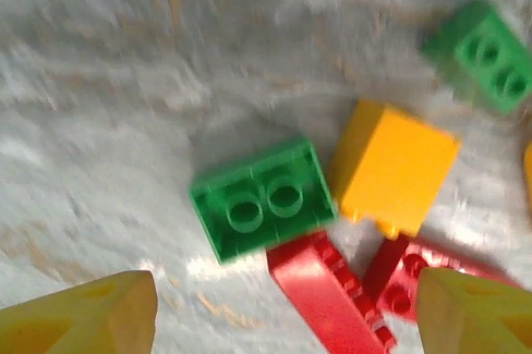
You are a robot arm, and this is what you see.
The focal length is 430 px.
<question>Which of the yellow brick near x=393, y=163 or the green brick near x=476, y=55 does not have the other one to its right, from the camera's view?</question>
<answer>the green brick</answer>
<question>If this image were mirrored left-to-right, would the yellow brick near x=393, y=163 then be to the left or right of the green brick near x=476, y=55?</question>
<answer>right</answer>
